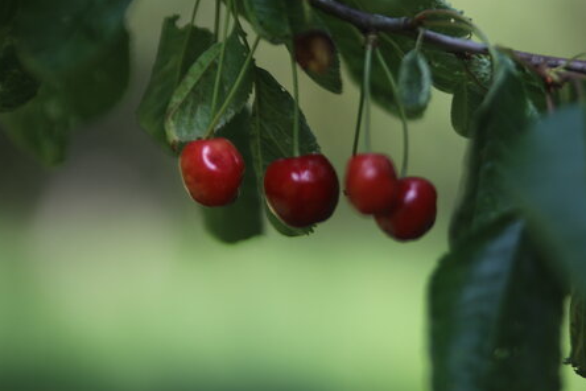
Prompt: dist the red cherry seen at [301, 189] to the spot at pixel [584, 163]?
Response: About 0.109 meters

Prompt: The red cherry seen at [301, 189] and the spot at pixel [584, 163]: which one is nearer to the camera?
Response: The spot at pixel [584, 163]

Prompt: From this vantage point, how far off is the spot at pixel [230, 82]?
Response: About 0.413 meters

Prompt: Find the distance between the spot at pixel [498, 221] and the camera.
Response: About 0.333 meters

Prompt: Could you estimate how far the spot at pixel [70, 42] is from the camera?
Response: About 0.354 meters

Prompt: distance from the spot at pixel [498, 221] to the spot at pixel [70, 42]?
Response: About 0.113 meters

